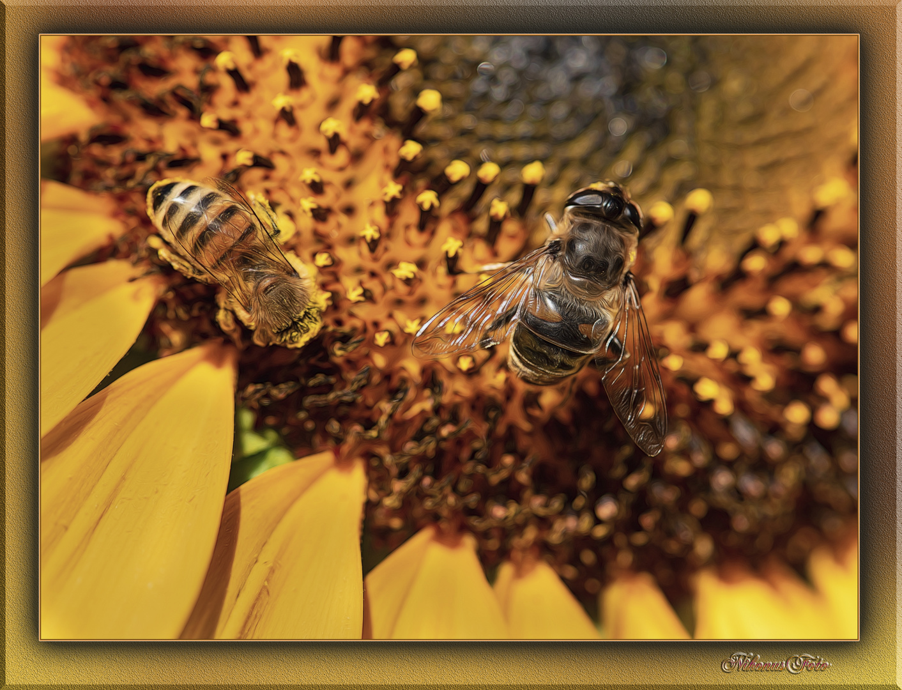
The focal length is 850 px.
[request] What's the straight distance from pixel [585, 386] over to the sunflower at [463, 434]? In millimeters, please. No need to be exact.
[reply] 7 mm
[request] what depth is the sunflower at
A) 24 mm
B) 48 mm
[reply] B
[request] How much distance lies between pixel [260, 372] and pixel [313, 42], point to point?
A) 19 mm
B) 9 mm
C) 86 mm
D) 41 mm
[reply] A
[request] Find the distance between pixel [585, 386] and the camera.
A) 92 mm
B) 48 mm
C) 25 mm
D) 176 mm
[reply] B
